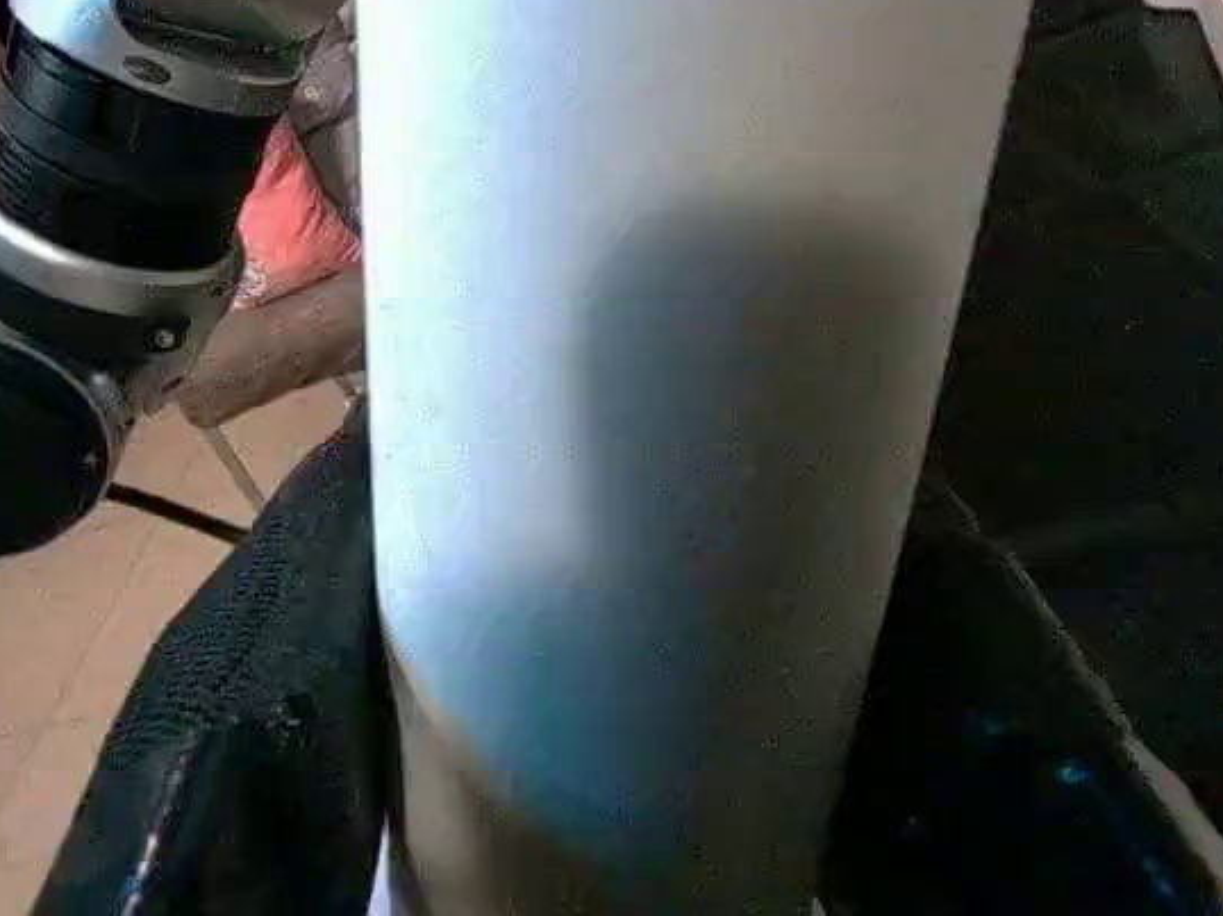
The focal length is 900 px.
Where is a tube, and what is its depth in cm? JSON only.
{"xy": [685, 73], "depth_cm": 4.8}
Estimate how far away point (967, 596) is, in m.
0.072
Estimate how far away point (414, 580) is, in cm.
6.8
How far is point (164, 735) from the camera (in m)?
0.060
